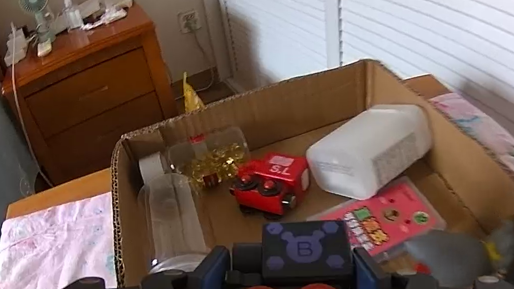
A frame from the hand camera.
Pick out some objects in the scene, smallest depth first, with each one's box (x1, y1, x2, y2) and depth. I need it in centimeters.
- clear plastic bottle: [138, 173, 213, 273], 22.7 cm
- white plastic bottle: [306, 105, 432, 200], 26.2 cm
- red toy train: [230, 153, 310, 217], 28.3 cm
- clear plastic bottle: [167, 126, 249, 188], 31.3 cm
- wooden nightstand: [15, 4, 178, 184], 95.7 cm

